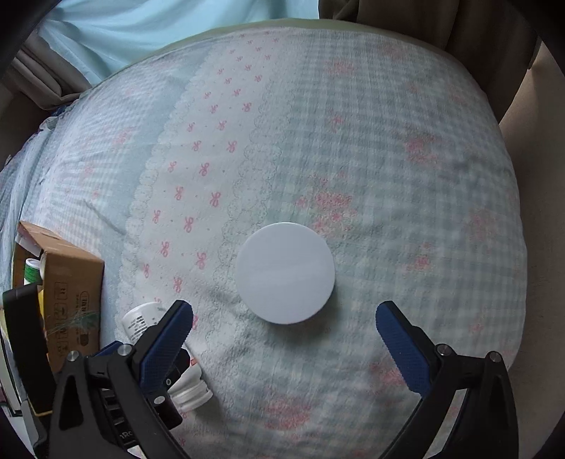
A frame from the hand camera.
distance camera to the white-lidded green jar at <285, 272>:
140 millimeters.
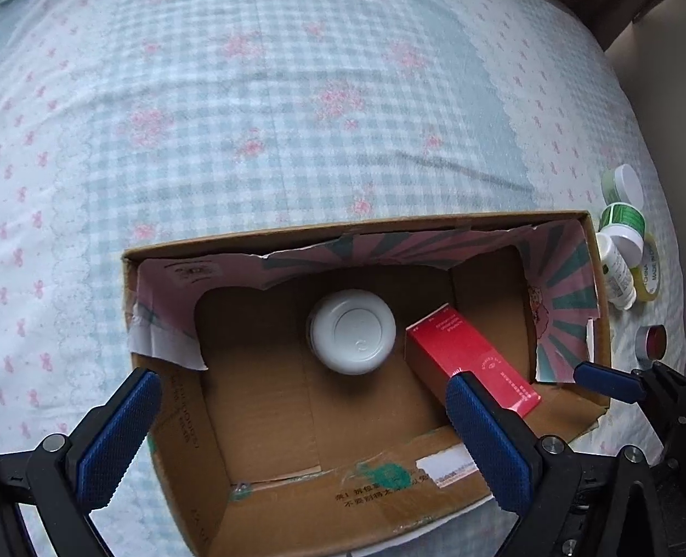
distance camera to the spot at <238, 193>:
240 millimeters.
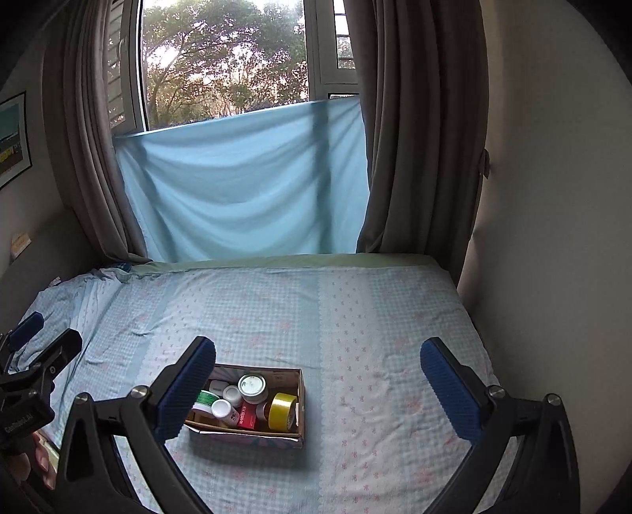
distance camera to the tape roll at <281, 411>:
454 millimeters.
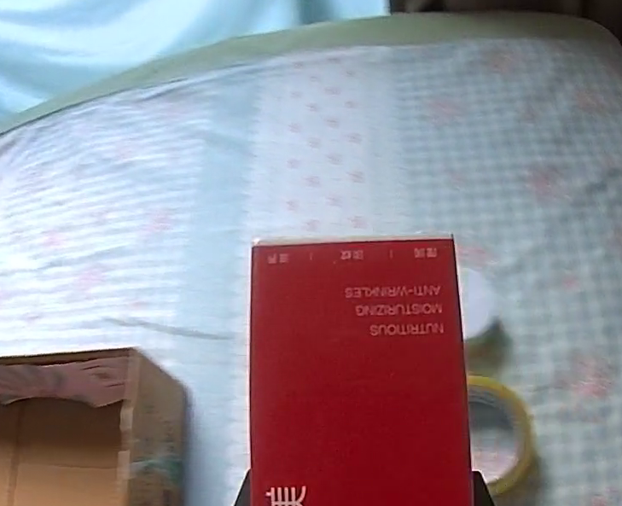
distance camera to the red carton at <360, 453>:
89 millimeters.
